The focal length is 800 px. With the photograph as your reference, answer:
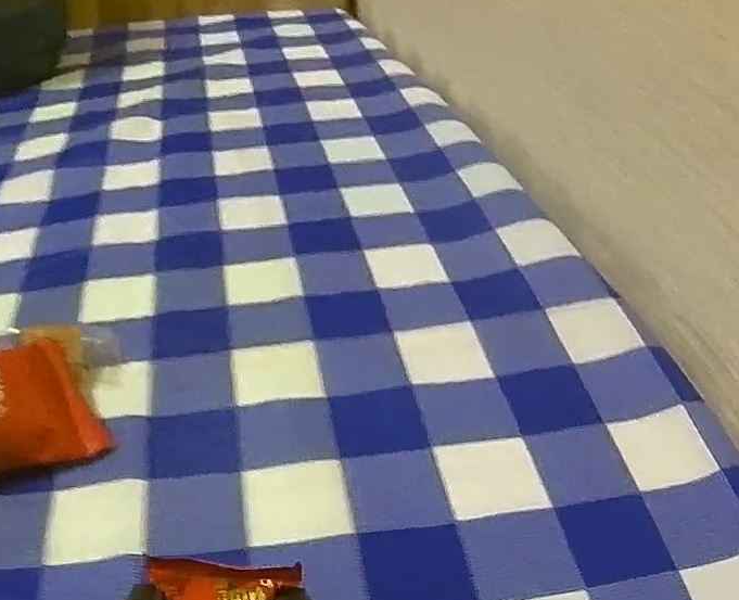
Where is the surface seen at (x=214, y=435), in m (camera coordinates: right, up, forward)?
(-0.046, -0.040, 0.237)

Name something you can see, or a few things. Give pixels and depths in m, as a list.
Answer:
- blue-and-white checked tablecloth (329, 270): 0.314 m

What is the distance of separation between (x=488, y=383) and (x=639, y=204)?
0.095 m

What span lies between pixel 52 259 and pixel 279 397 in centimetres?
13.7

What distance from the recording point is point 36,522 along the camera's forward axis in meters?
0.207

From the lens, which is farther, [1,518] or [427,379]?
[427,379]

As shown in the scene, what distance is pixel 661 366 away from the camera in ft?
0.860

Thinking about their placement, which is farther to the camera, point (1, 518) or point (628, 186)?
point (628, 186)

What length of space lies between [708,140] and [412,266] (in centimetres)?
12.5

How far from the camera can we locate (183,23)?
619 millimetres

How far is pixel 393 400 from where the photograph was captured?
0.251 meters

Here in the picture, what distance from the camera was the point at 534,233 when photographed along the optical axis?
0.331 m

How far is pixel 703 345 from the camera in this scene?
10.18 inches

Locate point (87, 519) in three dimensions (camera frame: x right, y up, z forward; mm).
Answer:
(-77, -60, 209)

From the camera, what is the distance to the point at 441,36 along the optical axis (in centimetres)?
47.6

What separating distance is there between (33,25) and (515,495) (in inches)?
17.61

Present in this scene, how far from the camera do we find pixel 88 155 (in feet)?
1.359

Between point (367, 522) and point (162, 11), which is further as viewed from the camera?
point (162, 11)
